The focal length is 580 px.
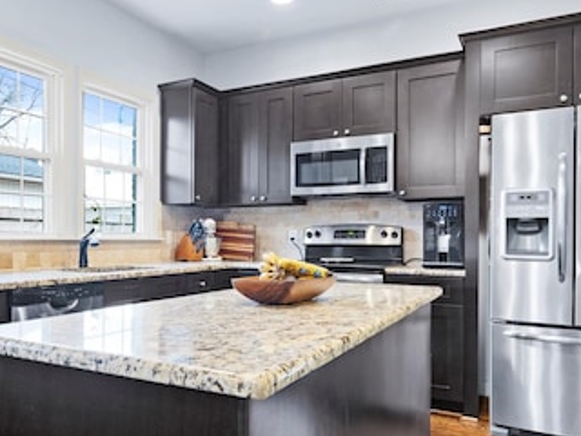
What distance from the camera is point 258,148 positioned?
5064 mm

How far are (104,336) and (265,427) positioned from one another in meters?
0.39

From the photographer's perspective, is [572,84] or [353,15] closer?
[572,84]

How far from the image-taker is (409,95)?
4.52m

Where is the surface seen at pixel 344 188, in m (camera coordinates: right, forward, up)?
(0.38, 4.65, 0.23)

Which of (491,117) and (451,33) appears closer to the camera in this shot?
(491,117)

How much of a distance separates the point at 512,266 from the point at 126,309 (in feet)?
9.10

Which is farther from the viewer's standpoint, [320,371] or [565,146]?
[565,146]

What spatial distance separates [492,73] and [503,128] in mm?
396

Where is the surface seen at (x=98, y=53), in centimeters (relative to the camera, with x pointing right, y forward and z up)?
(-142, 411, 122)

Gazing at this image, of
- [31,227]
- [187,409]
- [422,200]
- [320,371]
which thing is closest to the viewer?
[187,409]

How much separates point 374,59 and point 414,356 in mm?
3236

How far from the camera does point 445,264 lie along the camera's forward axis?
14.4ft

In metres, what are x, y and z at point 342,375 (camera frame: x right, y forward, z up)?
(0.11, 1.42, -0.37)

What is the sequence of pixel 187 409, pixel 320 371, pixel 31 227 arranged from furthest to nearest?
pixel 31 227, pixel 320 371, pixel 187 409

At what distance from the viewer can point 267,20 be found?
15.9 feet

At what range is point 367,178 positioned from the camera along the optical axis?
181 inches

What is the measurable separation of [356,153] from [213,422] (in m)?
3.83

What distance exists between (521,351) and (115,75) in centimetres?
332

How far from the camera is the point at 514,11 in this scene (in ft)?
14.8

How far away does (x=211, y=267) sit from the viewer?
14.5ft

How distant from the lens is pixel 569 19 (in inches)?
150

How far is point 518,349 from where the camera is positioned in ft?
12.3
